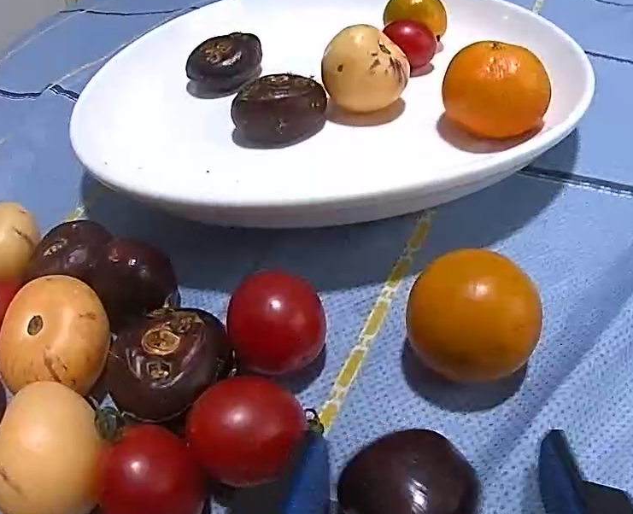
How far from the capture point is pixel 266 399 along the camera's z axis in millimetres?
123

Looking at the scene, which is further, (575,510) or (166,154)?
(166,154)

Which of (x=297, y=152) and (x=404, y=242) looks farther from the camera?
(x=297, y=152)

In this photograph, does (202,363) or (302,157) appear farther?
(302,157)

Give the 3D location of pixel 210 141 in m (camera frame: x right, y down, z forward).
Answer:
(-0.052, -0.055, 0.246)

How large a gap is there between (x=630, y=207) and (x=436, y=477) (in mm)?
152

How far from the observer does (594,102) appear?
0.841 feet

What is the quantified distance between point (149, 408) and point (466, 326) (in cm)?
8.8

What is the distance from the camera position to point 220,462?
0.117 metres

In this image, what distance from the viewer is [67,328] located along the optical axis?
0.487 ft

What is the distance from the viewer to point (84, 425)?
0.122 meters

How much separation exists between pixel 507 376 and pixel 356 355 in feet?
0.152

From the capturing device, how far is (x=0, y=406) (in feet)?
0.541

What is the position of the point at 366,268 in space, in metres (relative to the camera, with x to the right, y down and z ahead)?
(0.018, 0.004, 0.184)

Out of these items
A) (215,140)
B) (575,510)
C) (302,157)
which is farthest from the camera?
(215,140)

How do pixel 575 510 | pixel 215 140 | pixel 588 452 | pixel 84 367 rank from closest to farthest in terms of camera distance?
1. pixel 575 510
2. pixel 588 452
3. pixel 84 367
4. pixel 215 140

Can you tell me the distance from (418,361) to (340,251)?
55 mm

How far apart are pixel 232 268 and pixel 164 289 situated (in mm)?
30

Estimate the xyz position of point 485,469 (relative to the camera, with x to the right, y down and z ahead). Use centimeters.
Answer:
(4.3, 5.5, 12.4)

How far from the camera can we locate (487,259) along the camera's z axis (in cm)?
13.4

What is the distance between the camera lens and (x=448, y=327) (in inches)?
5.14

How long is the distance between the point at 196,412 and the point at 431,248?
105mm

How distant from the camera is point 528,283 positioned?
130mm
